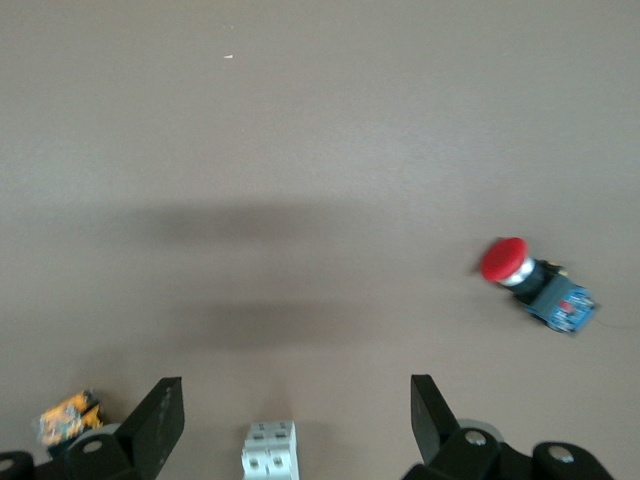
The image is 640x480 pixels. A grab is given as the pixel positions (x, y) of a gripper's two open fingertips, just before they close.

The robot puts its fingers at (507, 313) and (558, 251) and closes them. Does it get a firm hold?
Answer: Yes

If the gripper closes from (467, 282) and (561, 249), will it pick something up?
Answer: Yes

